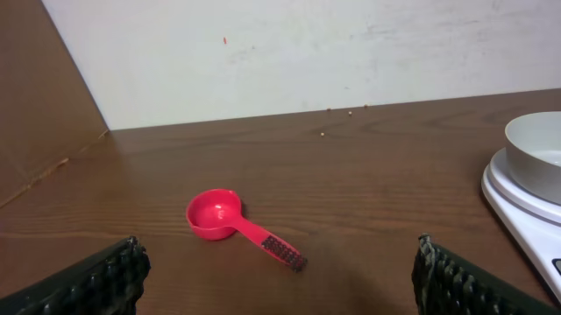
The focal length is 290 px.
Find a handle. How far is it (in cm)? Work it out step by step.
Position in the image: (264, 239)
Edge pixels: (236, 220), (304, 265)
Apparent size = √((304 - 236)² + (265 - 220)²) = 82 px
Physical size ≈ 8.9 cm
Depth = focal length · physical size / apparent size = 290 · 8.9 / 82 = 31.5 cm
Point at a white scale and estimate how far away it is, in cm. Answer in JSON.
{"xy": [529, 214], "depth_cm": 26.5}
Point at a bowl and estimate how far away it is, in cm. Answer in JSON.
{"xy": [532, 131], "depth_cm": 30.4}
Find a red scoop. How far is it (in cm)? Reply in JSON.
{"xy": [215, 219], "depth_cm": 34.9}
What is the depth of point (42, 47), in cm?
55.1
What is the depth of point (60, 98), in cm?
58.3
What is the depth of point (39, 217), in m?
0.425
